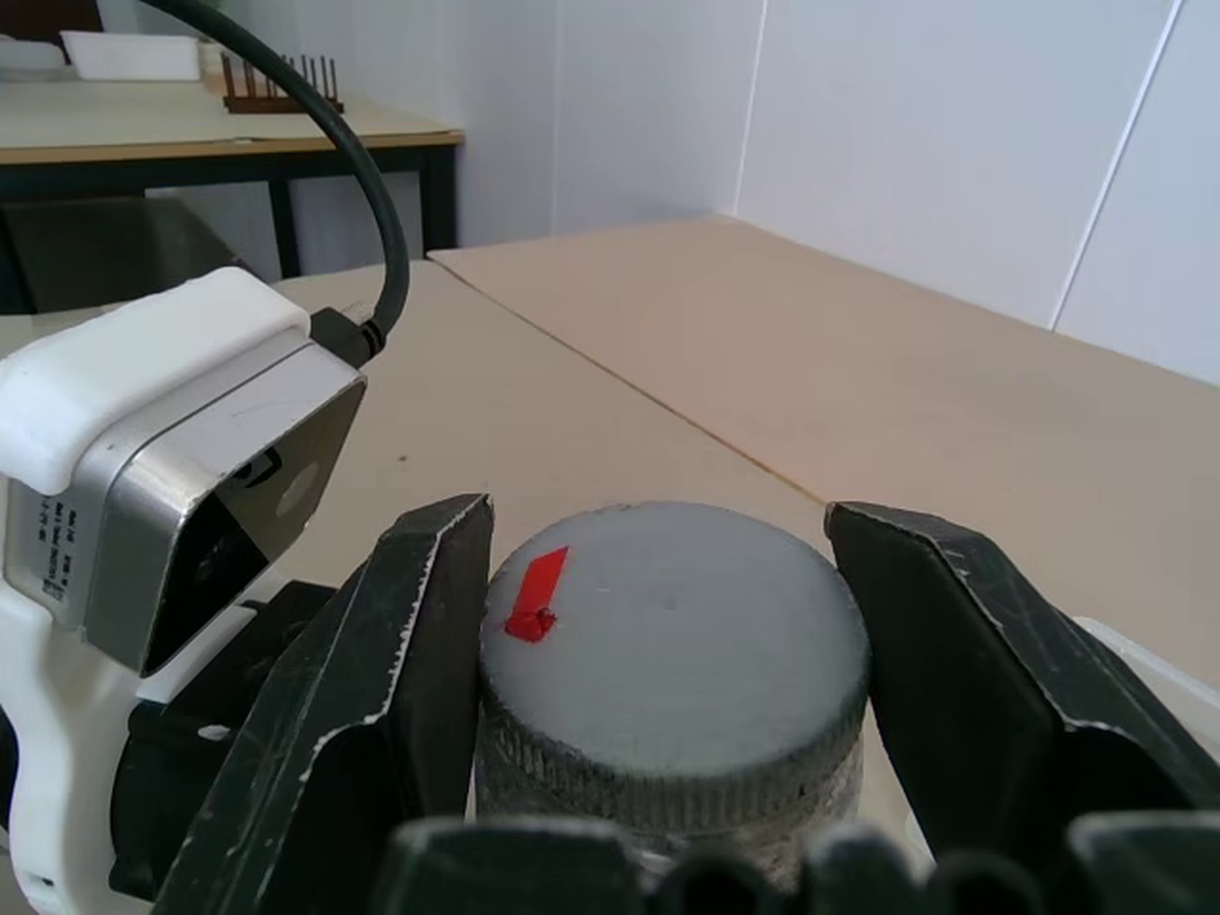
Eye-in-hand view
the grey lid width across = 42 millimetres.
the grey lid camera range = 80 millimetres.
